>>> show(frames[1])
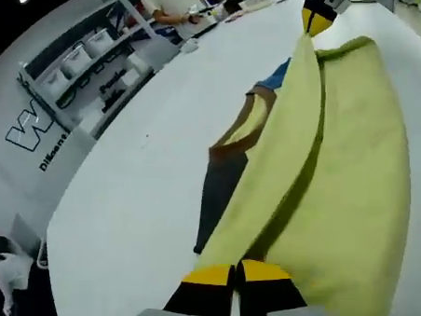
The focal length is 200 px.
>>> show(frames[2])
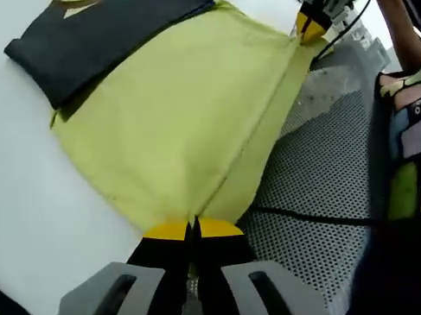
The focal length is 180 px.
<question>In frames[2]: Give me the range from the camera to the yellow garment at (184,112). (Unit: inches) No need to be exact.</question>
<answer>6 inches</answer>
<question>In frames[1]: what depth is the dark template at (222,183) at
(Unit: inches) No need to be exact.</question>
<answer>8 inches</answer>
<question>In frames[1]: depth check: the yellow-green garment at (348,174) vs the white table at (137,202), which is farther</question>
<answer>the white table</answer>
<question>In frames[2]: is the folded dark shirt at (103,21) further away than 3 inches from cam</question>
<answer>yes</answer>
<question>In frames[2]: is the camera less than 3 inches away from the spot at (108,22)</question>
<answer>no</answer>
